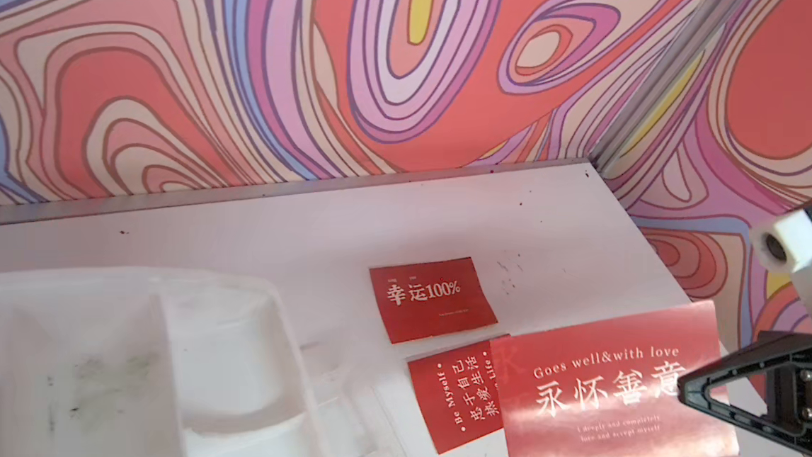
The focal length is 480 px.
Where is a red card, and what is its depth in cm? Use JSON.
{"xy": [432, 300], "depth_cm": 57.7}
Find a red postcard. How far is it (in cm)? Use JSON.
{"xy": [597, 419], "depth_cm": 32.0}
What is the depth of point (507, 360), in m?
0.33
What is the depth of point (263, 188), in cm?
60.7
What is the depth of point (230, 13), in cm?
44.4
